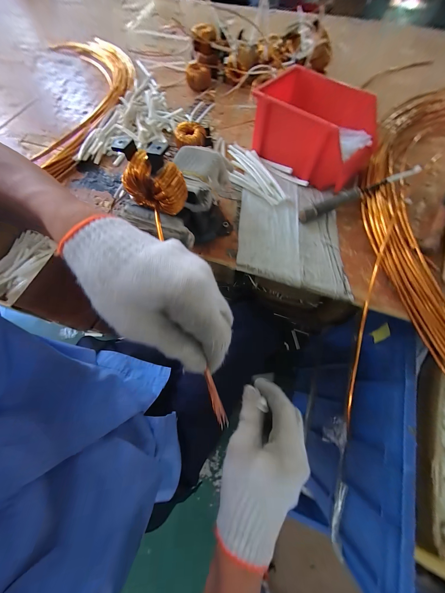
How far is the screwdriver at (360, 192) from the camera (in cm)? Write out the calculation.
Edges: (298, 218), (418, 165)
Actual size across the view ≈ 27.3 cm
Size in the image = sqrt((418 - 298)^2 + (218 - 165)^2) = 131 px
Focal length ≈ 200 px
Depth = focal length * actual size / size in the image = 200 * 27.3 / 131 = 41.7 cm
